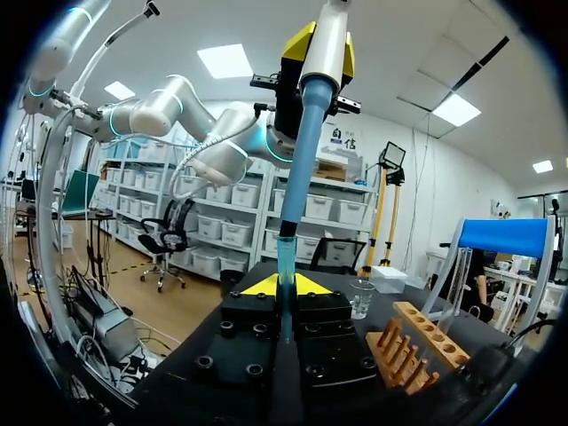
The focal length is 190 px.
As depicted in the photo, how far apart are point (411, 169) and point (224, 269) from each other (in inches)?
113.22

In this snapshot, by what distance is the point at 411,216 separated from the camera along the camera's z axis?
7.440ft

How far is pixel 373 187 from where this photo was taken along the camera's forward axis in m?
1.925

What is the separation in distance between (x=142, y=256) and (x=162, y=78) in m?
2.718

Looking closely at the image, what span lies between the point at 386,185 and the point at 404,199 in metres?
0.486

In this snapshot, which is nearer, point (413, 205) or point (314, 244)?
point (314, 244)

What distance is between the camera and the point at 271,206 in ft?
6.561

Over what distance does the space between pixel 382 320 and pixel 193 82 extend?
3221 mm

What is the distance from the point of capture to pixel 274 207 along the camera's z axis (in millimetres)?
1928

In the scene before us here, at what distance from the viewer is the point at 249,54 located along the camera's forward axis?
5.178 feet

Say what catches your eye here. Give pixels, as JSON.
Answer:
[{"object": "small glass beaker", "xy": [359, 297]}, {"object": "pipette shaft", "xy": [307, 133]}]

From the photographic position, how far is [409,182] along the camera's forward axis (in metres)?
2.301

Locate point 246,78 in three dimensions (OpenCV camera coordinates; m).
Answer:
(-0.558, -1.743, 2.045)

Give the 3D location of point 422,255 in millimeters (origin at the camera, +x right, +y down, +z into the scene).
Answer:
(2029, 710, 2210)

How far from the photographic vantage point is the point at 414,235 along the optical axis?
7.362ft

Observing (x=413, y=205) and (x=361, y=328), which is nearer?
(x=361, y=328)

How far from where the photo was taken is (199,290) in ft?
5.519

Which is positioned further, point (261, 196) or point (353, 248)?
point (261, 196)
